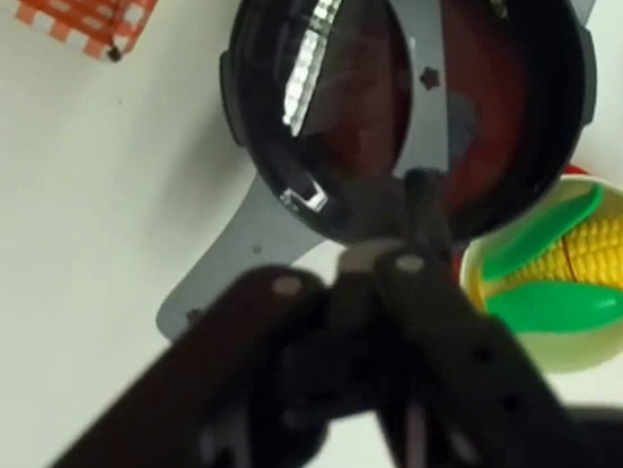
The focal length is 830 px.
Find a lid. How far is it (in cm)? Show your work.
Pixel: (376, 58)
Endpoints: (232, 47), (526, 90)
Apparent size = sqrt((526 - 232)^2 + (90 - 47)^2) = 297 px
Actual size ≈ 9.7 cm
Distance from the camera = focal length * actual size / apparent size = 830 * 9.7 / 297 = 27.1 cm
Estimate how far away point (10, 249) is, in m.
0.350
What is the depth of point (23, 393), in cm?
36.8
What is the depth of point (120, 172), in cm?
34.2
